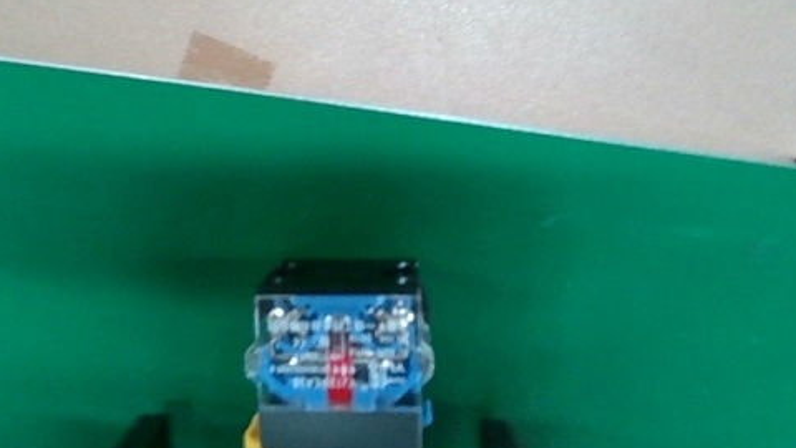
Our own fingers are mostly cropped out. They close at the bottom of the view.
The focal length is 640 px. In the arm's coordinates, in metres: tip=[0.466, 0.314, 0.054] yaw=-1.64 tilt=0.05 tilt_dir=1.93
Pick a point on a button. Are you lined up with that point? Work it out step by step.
Button: pixel (334, 365)
Spot straight below the gripper: (330, 443)
Offset right in the image ≈ 0.005 m
Offset up in the image ≈ 0.036 m
Image right, in the arm's axes = (cos(yaw), sin(yaw)) = (cos(-1.64), sin(-1.64)) = (-0.069, -0.998)
Image up, in the arm's axes = (-sin(yaw), cos(yaw)) = (0.998, -0.069)
Move = offset right × image right + offset up × image up = 0.005 × (-0.069, -0.998) + 0.036 × (0.998, -0.069) = (0.036, -0.007) m
Target = tip + move = (0.466, 0.314) + (0.036, -0.007) = (0.502, 0.307) m
Length of the move = √(0.036² + (-0.007)²) = 0.037 m
Lined up (within 0.02 m)? 0.037 ≥ 0.02, so no
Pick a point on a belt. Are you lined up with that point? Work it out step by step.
Belt: pixel (38, 239)
Spot straight below the gripper: (330, 443)
Offset right in the image ≈ -0.065 m
Offset up in the image ≈ 0.056 m
Image right, in the arm's axes = (cos(yaw), sin(yaw)) = (cos(-1.64), sin(-1.64)) = (-0.069, -0.998)
Image up, in the arm's axes = (-sin(yaw), cos(yaw)) = (0.998, -0.069)
Move = offset right × image right + offset up × image up = -0.065 × (-0.069, -0.998) + 0.056 × (0.998, -0.069) = (0.060, 0.061) m
Target = tip + move = (0.466, 0.314) + (0.060, 0.061) = (0.526, 0.375) m
Length of the move = √(0.060² + 0.061²) = 0.086 m
Lined up (within 0.02 m)? 0.086 ≥ 0.02, so no
